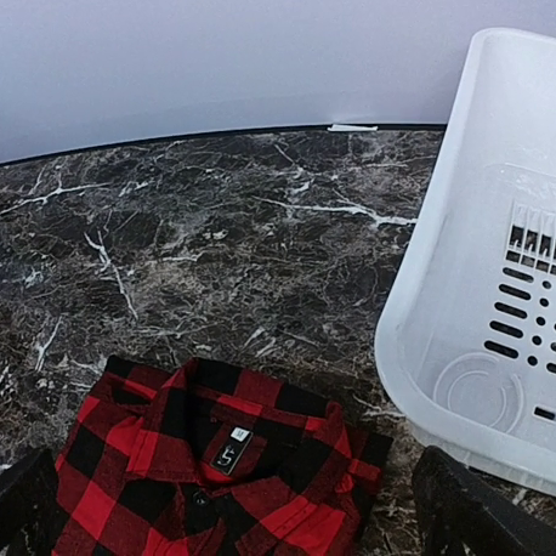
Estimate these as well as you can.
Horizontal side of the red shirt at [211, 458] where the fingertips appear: right
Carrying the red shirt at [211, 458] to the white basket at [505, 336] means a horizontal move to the right in the frame.
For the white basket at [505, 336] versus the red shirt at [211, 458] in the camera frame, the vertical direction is up.
